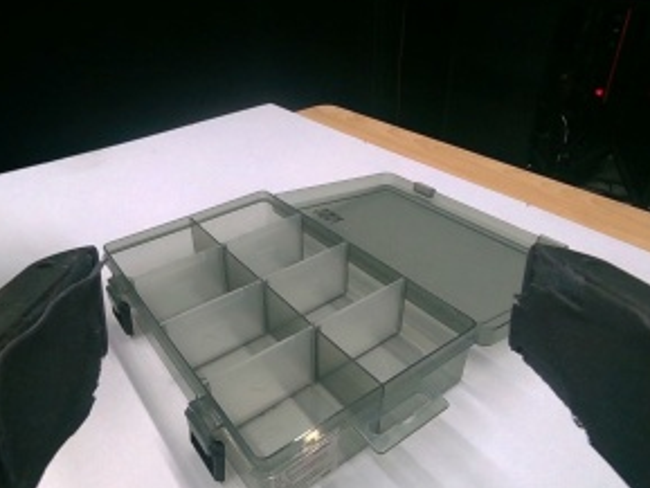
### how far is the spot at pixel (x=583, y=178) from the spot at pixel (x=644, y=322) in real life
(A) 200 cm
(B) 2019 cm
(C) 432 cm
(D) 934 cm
(A)

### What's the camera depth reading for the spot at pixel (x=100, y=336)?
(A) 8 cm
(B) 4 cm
(A)

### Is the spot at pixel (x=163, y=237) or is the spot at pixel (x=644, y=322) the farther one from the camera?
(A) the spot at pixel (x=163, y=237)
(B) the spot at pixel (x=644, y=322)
(A)

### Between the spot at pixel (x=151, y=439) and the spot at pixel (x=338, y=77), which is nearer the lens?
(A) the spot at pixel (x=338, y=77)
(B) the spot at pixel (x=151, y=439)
(B)

